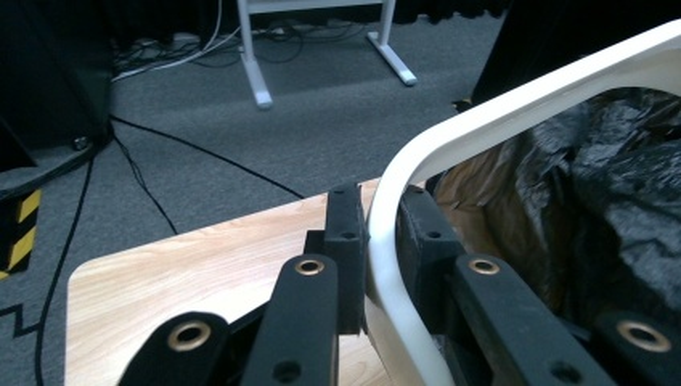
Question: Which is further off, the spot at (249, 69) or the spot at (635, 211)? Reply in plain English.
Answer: I'd go with the spot at (249, 69).

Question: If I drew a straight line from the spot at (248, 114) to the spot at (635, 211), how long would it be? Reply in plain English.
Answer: It's about 1.53 m.

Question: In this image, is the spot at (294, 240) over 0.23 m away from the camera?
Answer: Yes.

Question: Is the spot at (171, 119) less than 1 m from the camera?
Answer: No.

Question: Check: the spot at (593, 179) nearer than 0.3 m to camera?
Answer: Yes.

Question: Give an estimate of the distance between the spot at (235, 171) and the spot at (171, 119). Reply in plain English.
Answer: My estimate is 0.42 m.

